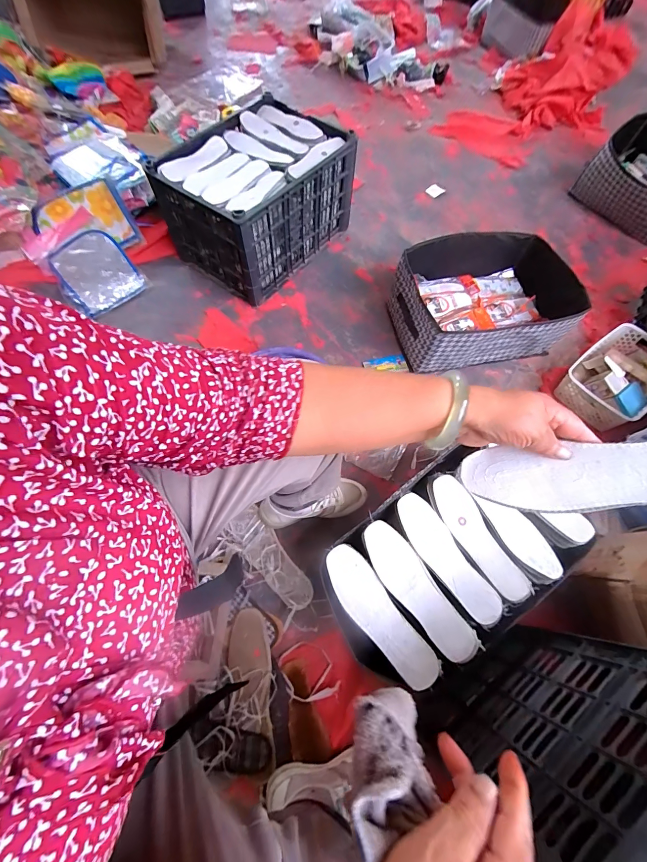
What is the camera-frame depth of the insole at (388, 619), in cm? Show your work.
Edge pixels: (329, 551), (429, 686)
Real size parallel to the image plane ≈ 27.0 cm
Size in pixels = √((429 - 329)² + (686 - 551)²) = 168 px
Focal length ≈ 340 px
Depth = focal length · real size / size in pixels = 340 · 27.0 / 168 = 54.6 cm
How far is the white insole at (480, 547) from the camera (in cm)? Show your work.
Edge pixels: (435, 477), (521, 602)
Real size parallel to the image plane ≈ 26.8 cm
Size in pixels = √((521 - 435)² + (602 - 477)²) = 152 px
Depth = focal length · real size / size in pixels = 340 · 26.8 / 152 = 59.9 cm
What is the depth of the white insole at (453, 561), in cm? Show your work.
Edge pixels: (400, 498), (495, 624)
Real size parallel to the image plane ≈ 27.2 cm
Size in pixels = √((495 - 400)² + (624 - 498)²) = 158 px
Depth = focal length · real size / size in pixels = 340 · 27.2 / 158 = 58.5 cm
